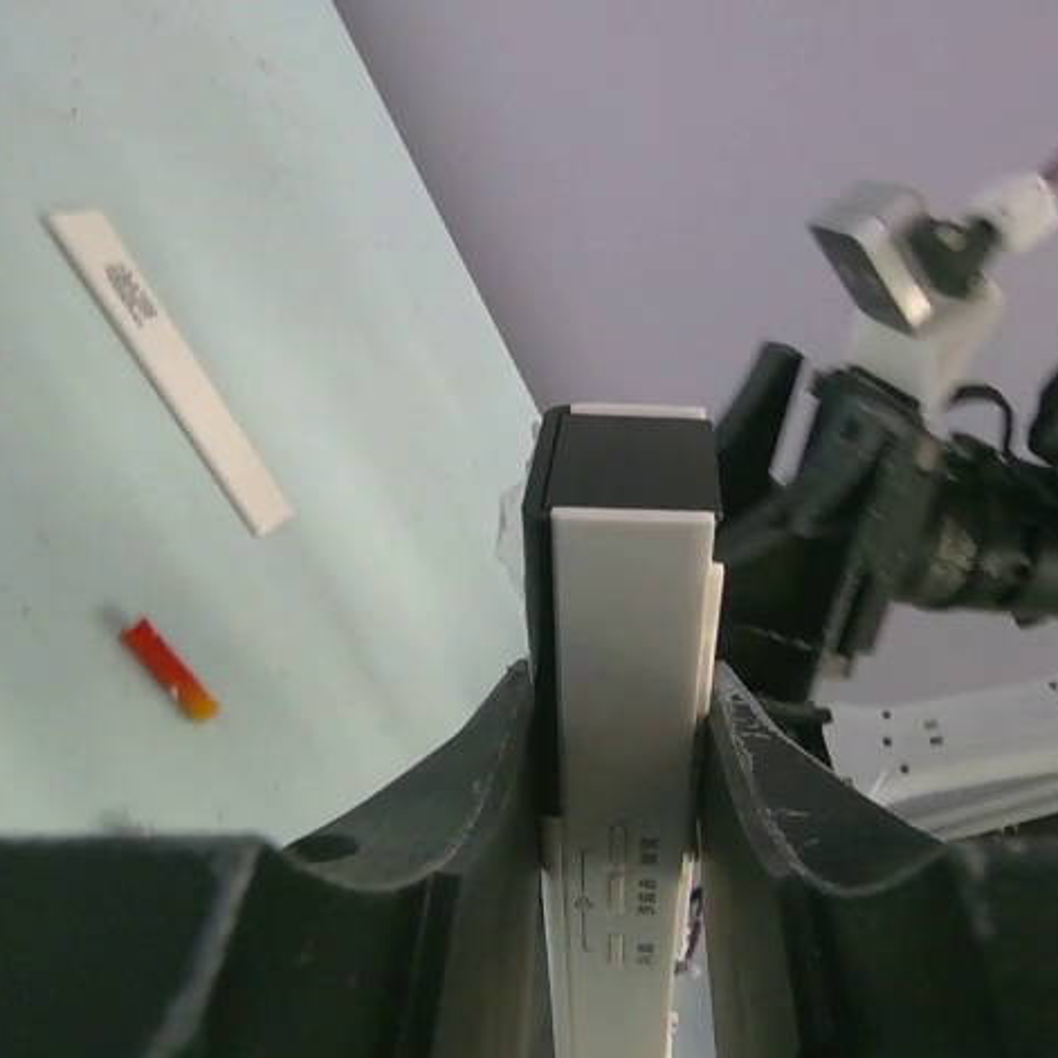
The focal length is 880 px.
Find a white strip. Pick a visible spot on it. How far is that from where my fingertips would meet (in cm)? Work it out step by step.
Where the fingertips would meet: at (621, 650), depth ~ 14.9 cm
White strip: at (88, 236), depth ~ 35.8 cm
Forward = object depth - fingertip depth = 35.8 - 14.9 = 20.9 cm
Right of the fingertips ~ -22.3 cm
Down from the fingertips ~ -14.5 cm
Total distance = sqrt(forward**2 + right**2 + down**2) = sqrt(20.9**2 + (-22.3)**2 + (-14.5)**2) = 33.8 cm
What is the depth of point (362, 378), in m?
0.520
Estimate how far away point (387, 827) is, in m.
0.079
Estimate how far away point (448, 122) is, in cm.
77.9
